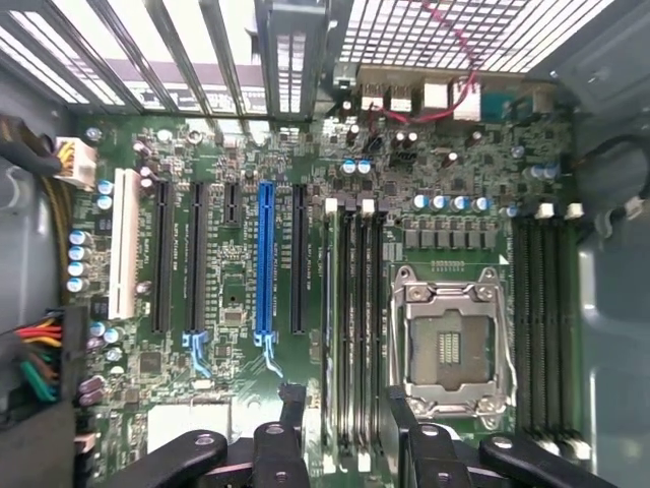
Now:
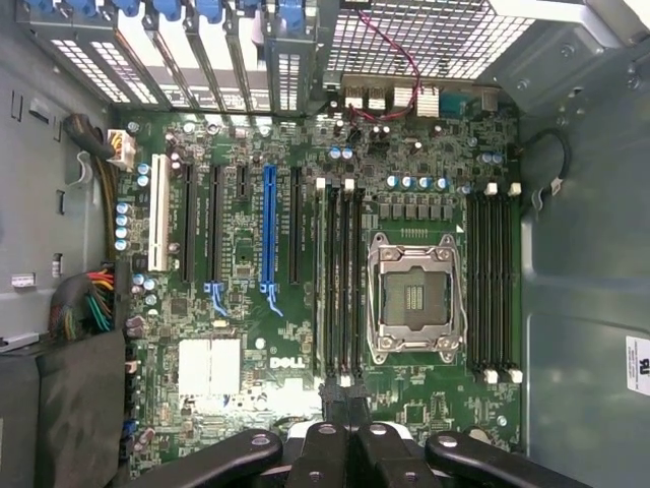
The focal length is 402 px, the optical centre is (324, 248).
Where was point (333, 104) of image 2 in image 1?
[346, 105]
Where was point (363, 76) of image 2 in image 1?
[385, 69]
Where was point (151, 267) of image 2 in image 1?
[113, 315]
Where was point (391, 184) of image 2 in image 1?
[419, 205]
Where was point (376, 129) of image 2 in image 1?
[400, 136]
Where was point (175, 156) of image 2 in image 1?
[145, 171]
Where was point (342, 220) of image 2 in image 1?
[358, 250]
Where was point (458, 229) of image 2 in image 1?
[502, 260]
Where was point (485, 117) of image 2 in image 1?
[535, 121]
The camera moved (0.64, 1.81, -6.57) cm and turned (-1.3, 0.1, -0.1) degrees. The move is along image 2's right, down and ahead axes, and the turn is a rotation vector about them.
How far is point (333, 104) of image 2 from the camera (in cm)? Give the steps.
Match in image 1: (346, 105)
Lens distortion: small
Without the rotation = (346, 105) rotated by (1.3, -0.1, 0.1) degrees = (346, 95)
Shift in x = 346 − 333 = 13 px
Pixels from centre = 346 − 324 = 22 px
Depth = (focal length × move right − pixels from centre × move ahead) / shift = (402 × 0.64 − 22 × (-6.57)) / 13 = (257.28 − (-144.54)) / 13 = 401.82 / 13 = 30.9 cm
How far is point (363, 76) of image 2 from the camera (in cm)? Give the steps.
Match in image 1: (385, 69)
Lens distortion: small
Without the rotation = (385, 69) rotated by (1.3, -0.1, 0.1) degrees = (385, 58)
Shift in x = 385 − 363 = 22 px
Pixels from centre = 385 − 324 = 61 px
Depth = (focal length × move right − pixels from centre × move ahead) / shift = (402 × 0.64 − 61 × (-6.57)) / 22 = (257.28 − (-400.77)) / 22 = 658.05 / 22 = 29.9 cm
